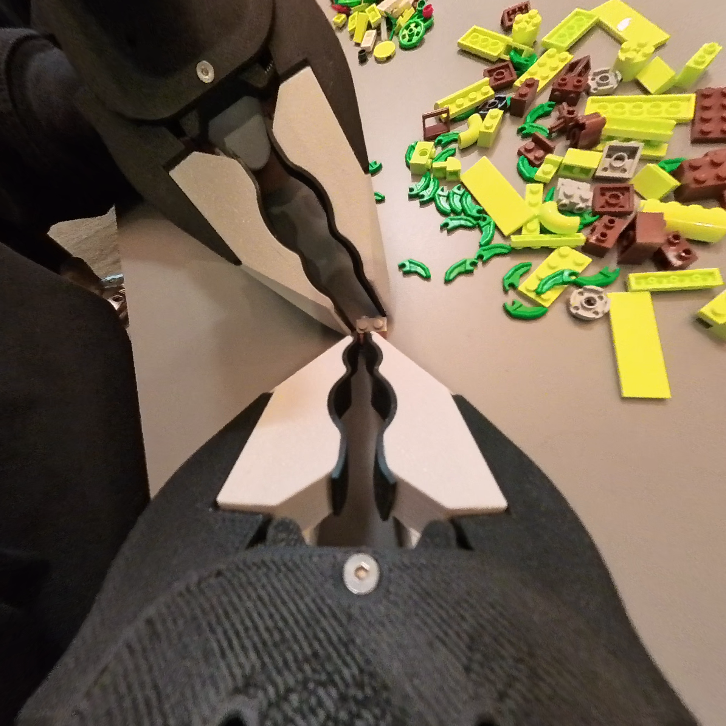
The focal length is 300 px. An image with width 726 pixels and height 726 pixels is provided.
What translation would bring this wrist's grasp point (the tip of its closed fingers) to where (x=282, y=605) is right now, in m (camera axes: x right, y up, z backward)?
(-0.012, -0.051, 0.107)

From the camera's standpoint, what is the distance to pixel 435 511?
0.065 m

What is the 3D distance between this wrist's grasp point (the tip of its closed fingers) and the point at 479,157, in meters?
0.131

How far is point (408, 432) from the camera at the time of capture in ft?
0.267

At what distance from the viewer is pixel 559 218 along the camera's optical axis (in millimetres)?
147

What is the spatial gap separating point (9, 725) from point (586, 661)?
0.205 m

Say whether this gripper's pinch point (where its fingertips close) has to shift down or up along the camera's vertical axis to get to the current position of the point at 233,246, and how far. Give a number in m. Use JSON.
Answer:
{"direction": "up", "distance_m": 0.035}

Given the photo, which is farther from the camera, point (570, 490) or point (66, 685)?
point (570, 490)

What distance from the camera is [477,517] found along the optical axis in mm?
63

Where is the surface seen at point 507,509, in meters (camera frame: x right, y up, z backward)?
(0.030, -0.031, -0.064)

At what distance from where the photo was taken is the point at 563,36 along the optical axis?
0.186 m

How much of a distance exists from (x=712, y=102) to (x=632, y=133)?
4.2 centimetres

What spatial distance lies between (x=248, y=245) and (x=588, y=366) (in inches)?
6.24

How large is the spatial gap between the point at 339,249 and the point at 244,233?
6.9 centimetres

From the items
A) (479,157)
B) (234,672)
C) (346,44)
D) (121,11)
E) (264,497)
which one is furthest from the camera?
(346,44)

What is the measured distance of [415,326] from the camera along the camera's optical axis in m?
0.161

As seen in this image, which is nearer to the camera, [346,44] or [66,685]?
[66,685]

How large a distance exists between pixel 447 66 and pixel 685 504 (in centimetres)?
27.9

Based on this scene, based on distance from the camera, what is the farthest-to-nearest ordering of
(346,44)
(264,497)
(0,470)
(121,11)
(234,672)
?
1. (346,44)
2. (0,470)
3. (121,11)
4. (264,497)
5. (234,672)

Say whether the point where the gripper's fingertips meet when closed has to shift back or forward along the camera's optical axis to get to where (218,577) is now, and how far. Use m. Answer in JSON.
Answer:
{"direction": "back", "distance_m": 0.103}

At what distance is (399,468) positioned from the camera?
0.072 m

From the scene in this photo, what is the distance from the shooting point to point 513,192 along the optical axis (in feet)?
0.527

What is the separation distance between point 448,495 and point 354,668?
0.034 metres

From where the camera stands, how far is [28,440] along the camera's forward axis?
148 mm

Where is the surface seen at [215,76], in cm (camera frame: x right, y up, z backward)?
(-5.2, 10.0, -10.7)

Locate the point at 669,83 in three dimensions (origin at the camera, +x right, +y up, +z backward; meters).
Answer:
(0.162, 0.148, -0.161)

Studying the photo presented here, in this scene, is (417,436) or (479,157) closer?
(417,436)
